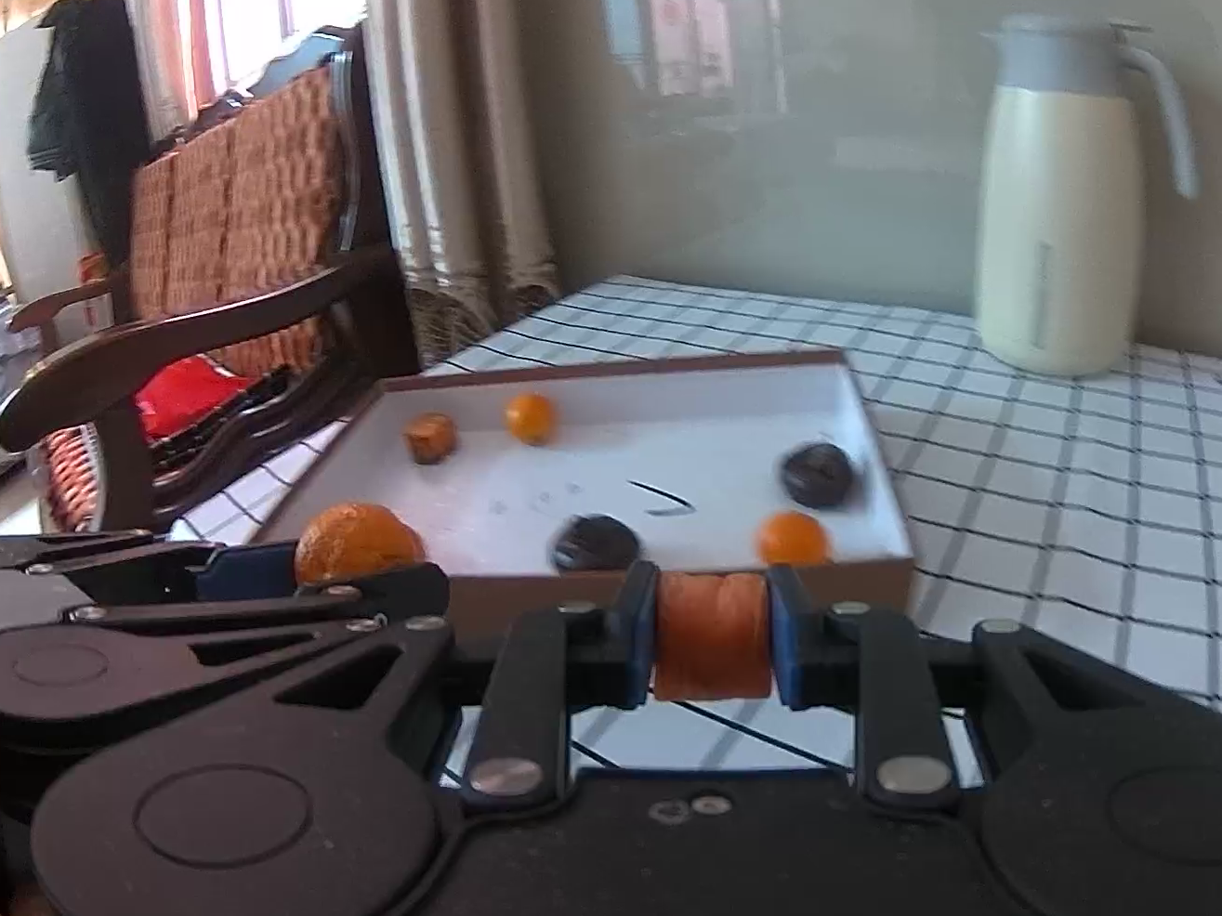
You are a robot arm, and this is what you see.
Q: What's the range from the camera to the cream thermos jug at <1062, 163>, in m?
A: Estimated at 0.411 metres.
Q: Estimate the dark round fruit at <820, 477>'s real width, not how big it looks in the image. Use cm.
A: Close to 3.7 centimetres.
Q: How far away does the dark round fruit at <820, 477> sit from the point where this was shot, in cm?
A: The depth is 36.0 centimetres.
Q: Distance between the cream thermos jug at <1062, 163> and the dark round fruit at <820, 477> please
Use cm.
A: Somewhere around 28.1 centimetres.
